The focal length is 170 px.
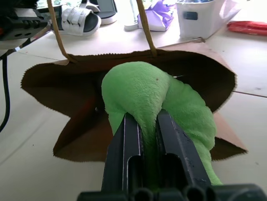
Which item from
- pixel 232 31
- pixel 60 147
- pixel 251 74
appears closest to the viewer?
pixel 60 147

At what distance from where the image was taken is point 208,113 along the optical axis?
0.110m

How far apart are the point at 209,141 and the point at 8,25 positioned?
17.1cm

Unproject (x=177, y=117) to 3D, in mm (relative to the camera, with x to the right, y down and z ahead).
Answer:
(30, 11, 104)

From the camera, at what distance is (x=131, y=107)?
82 millimetres

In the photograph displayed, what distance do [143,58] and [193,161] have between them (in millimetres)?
93

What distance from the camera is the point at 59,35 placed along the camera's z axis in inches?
6.07

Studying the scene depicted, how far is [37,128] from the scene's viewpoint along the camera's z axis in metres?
0.301

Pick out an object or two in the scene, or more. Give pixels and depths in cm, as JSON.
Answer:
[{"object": "green plush toy", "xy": [141, 92], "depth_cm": 8.4}]

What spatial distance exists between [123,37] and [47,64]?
399mm

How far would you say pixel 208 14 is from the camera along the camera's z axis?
1.185 feet

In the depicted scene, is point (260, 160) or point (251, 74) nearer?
point (260, 160)

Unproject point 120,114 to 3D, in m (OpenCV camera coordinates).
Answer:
(-0.006, 0.008, 0.098)

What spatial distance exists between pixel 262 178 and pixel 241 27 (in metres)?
0.335

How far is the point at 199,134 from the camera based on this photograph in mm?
100

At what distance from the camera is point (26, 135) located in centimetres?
29.4

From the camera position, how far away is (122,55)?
13.3 cm

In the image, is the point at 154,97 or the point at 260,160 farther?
the point at 260,160
